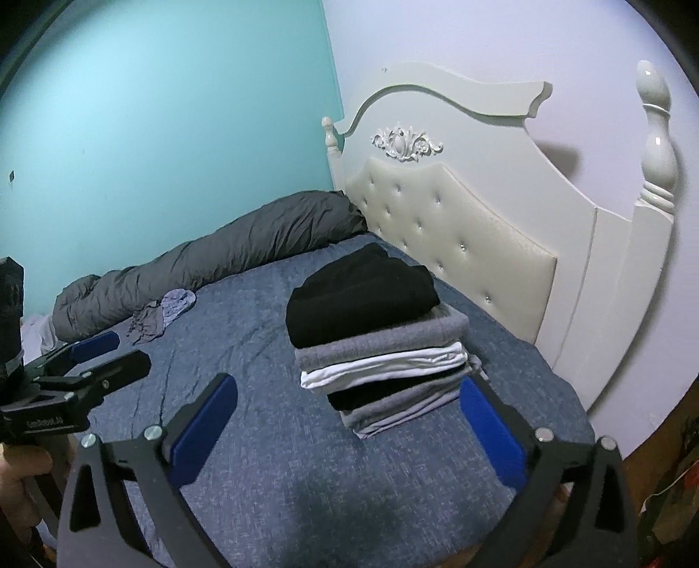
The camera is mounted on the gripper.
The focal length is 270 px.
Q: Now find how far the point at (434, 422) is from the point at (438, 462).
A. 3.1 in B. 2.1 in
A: A.
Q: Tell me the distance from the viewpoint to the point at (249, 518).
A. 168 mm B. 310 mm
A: B.
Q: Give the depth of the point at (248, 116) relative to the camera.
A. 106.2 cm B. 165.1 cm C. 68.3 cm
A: A.
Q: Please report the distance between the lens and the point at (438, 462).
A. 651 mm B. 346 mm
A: B.
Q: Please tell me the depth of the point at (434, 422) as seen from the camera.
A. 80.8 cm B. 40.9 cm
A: B.
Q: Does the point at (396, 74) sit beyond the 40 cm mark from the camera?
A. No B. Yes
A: B.
